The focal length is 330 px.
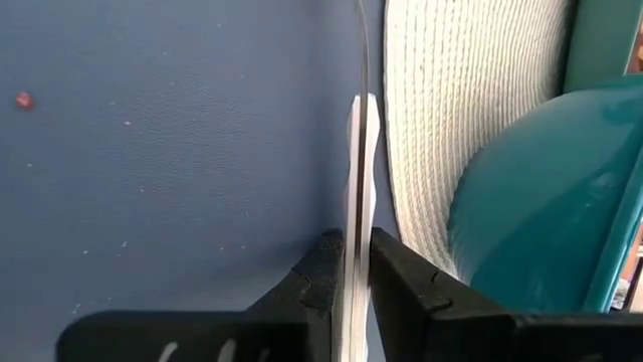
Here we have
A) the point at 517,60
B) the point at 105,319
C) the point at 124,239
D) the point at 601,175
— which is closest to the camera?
the point at 105,319

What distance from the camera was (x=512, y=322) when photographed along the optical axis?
0.03 meters

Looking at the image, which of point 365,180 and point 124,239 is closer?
point 124,239

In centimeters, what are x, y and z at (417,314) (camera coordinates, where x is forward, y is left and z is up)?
(5.8, -1.7, -2.3)

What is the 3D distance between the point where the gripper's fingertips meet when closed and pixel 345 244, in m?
0.02

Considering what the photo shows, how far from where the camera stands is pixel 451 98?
0.397 ft

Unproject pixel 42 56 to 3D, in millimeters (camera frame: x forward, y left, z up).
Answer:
(50, 44, 20)

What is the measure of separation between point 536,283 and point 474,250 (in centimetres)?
2.4

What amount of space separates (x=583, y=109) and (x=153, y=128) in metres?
0.13

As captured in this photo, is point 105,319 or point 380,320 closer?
point 105,319

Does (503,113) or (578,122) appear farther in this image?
(503,113)

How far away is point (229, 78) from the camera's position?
2.67 inches

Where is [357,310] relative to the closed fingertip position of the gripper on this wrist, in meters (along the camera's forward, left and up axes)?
(-0.016, 0.001, -0.017)

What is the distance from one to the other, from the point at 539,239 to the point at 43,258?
0.12 meters

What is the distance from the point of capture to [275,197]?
3.32 inches

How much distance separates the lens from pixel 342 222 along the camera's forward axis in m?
0.10

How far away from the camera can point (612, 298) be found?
0.09 meters

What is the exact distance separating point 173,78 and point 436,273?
6.6 centimetres

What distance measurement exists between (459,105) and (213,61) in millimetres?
96

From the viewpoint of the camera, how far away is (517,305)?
0.10 m

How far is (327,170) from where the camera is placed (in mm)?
92

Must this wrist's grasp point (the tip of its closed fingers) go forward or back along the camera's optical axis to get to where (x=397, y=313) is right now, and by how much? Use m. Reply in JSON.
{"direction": "back", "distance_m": 0.040}

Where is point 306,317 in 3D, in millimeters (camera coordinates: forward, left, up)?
(36, 2, -15)

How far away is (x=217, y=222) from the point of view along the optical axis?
0.08 metres

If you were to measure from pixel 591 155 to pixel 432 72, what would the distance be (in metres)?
0.05

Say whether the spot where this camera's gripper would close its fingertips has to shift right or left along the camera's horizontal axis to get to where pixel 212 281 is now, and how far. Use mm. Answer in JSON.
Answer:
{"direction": "left", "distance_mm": 38}

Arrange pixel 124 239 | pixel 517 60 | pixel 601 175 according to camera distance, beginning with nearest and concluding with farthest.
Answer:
pixel 124 239
pixel 601 175
pixel 517 60
